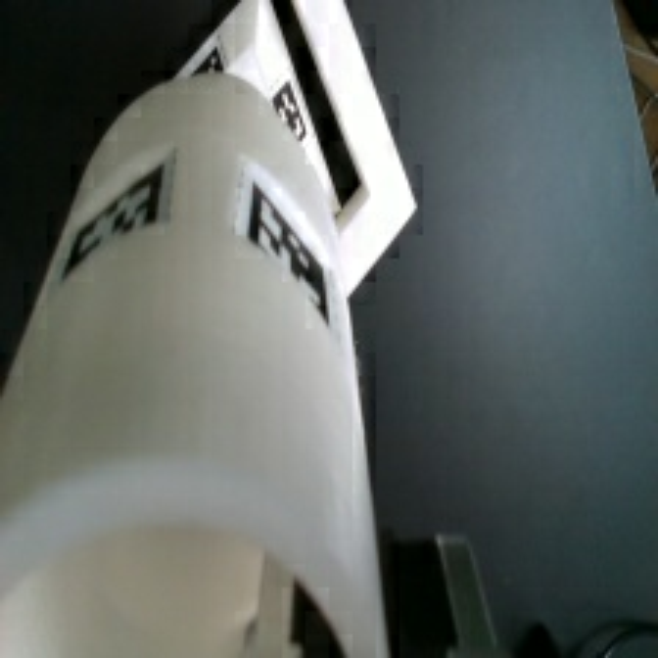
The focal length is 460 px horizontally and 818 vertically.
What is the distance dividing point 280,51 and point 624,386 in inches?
10.90

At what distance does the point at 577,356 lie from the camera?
0.329 meters

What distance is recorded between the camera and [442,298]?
12.19 inches

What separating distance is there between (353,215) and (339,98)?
1.48 inches

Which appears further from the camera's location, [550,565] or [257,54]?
[550,565]

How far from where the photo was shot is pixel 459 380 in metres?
0.321

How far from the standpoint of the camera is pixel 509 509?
342 millimetres

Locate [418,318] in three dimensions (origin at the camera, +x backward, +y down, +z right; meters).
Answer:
(-0.310, -0.002, 0.057)

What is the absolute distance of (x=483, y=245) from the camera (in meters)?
0.307

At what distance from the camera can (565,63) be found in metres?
0.296

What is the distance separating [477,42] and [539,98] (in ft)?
0.154

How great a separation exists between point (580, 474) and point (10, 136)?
393 mm

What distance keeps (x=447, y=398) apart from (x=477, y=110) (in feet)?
0.358

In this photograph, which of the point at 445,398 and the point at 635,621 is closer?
the point at 445,398

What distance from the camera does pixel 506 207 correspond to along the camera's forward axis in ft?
1.002

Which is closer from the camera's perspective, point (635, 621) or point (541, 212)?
point (541, 212)

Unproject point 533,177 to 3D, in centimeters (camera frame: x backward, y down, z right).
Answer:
(-30.5, -5.4, 13.1)

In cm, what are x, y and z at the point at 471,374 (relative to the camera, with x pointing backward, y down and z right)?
(-32.1, 2.0, 9.5)

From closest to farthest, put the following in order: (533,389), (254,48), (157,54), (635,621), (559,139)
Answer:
(254,48) < (157,54) < (559,139) < (533,389) < (635,621)

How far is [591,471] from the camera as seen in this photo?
0.346 meters

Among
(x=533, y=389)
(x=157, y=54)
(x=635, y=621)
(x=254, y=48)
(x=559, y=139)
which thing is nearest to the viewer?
(x=254, y=48)

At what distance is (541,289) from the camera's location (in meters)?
0.318

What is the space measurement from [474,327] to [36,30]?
0.281 meters
